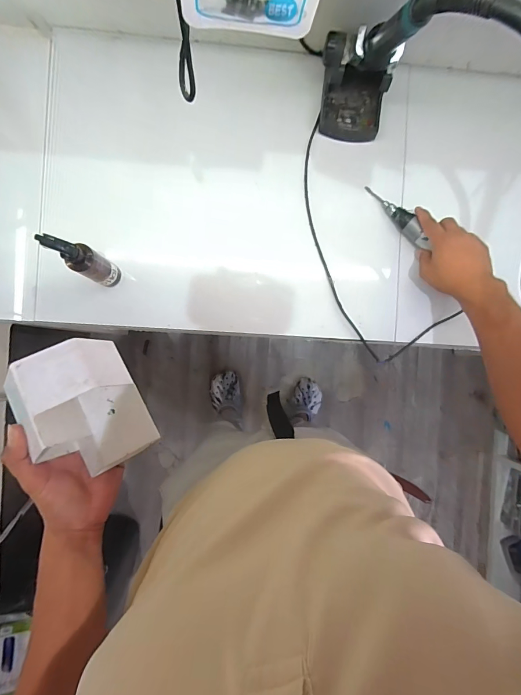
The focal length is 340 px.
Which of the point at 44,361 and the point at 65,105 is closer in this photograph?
the point at 44,361

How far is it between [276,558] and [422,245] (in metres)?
0.54

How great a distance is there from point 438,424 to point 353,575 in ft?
4.62

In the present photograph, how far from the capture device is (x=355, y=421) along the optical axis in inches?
54.75

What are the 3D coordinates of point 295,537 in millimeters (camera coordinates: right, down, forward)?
(25, 133, 242)

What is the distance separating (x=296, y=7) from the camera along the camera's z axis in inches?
7.94

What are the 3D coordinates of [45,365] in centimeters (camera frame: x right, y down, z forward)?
(-19.7, 1.6, 31.6)

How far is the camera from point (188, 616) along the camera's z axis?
0.633 ft

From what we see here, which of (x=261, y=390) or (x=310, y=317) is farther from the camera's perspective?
(x=261, y=390)

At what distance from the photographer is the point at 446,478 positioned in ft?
4.65

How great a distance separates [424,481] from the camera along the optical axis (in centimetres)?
141.4

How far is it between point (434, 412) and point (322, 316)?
42.54 inches

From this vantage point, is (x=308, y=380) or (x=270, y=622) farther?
(x=308, y=380)

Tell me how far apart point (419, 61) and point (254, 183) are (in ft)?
1.11

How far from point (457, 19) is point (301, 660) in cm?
75.5

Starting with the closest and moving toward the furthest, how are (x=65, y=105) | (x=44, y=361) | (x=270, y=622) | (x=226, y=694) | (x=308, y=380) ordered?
(x=226, y=694), (x=270, y=622), (x=44, y=361), (x=65, y=105), (x=308, y=380)

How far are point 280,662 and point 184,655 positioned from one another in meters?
0.05

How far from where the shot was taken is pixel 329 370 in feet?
4.47

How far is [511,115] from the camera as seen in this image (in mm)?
581

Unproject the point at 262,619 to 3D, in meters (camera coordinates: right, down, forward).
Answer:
(0.001, 0.145, 0.184)

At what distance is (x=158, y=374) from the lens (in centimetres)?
135.0

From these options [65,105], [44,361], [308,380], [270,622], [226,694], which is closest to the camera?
[226,694]

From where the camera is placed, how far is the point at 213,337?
1.36 m
